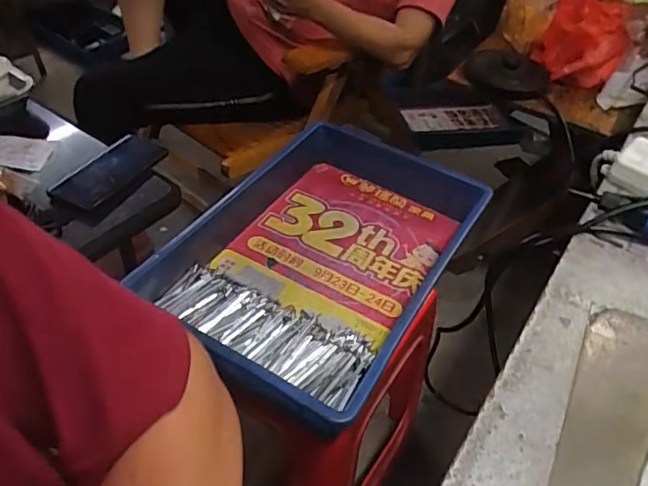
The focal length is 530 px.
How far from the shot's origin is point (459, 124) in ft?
5.44

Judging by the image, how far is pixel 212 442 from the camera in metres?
0.28

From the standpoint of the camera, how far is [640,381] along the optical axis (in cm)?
40.8

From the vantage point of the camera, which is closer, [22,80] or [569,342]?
[569,342]

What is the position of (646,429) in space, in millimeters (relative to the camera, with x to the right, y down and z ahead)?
(231, 134, 380)

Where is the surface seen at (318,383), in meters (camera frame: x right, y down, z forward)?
(-0.006, 0.143, 0.535)

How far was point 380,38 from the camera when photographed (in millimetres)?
946

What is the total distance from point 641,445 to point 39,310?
1.280 ft

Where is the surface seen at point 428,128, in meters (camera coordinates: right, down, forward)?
(0.318, -0.350, 1.638)

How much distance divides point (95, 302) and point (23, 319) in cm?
4.4

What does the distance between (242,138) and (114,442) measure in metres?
0.92

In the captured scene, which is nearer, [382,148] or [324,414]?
[324,414]

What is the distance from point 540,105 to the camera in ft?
2.88

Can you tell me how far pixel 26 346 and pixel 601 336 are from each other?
0.42 meters

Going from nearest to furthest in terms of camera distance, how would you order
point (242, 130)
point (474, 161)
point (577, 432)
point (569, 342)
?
point (577, 432) < point (569, 342) < point (242, 130) < point (474, 161)

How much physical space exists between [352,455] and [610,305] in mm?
331

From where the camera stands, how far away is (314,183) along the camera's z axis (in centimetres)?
79.8

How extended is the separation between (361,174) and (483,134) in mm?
907

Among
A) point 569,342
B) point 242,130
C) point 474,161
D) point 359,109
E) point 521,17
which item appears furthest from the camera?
point 474,161

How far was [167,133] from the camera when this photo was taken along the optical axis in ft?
3.65

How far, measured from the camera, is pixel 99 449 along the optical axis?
24.6cm

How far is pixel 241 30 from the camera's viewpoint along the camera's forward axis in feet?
3.50

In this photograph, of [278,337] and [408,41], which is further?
[408,41]
